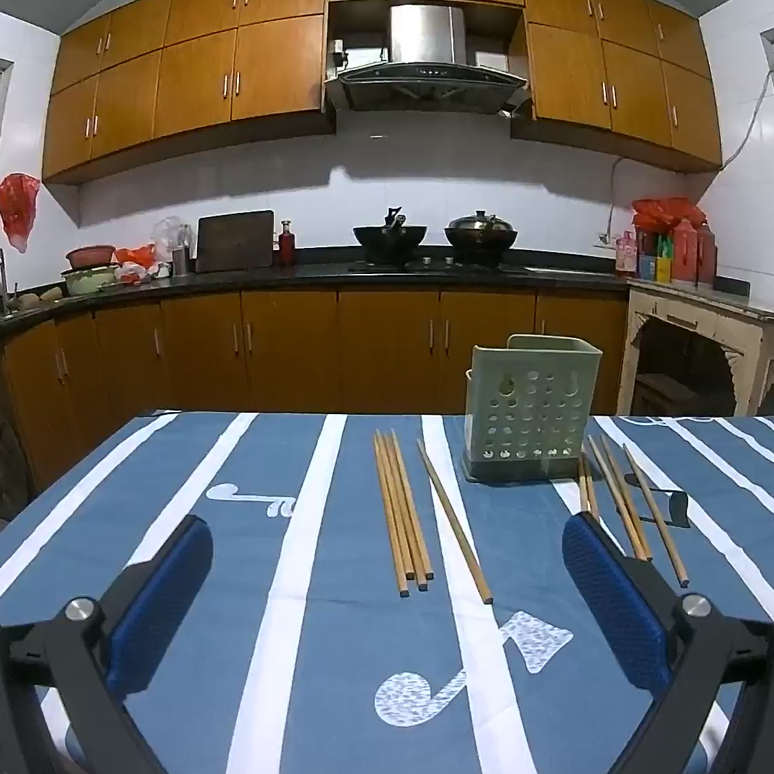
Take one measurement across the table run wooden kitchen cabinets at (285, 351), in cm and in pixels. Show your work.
True size: about 37.3 cm
Edges: (247, 353), (339, 349)
Apparent size = sqrt((339 - 247)^2 + (353 - 349)^2) = 92 px
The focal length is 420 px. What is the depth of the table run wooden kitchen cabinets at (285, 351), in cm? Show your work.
Distance = focal length * true size / apparent size = 420 * 37.3 / 92 = 170.3 cm
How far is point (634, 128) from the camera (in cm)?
143.0
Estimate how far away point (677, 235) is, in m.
1.63
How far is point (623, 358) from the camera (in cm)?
160.3
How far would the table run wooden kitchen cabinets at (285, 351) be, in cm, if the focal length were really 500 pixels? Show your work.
Distance = focal length * true size / apparent size = 500 * 37.3 / 92 = 202.7 cm
